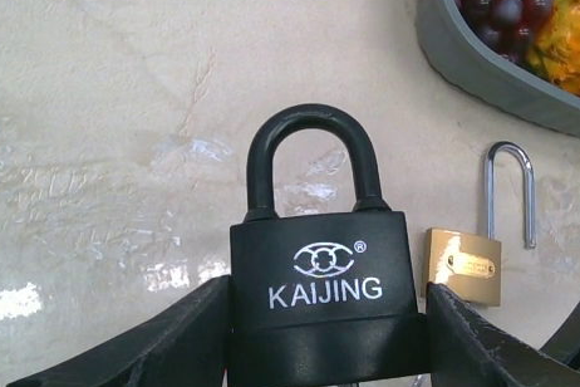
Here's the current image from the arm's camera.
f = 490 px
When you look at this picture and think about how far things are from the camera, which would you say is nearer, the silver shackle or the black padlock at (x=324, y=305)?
the black padlock
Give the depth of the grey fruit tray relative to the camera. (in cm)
~32.4 cm
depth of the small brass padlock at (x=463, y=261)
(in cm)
~32.2 cm
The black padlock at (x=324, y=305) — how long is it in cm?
~8.6 cm
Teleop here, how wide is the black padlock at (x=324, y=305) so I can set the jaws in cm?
~5.1 cm
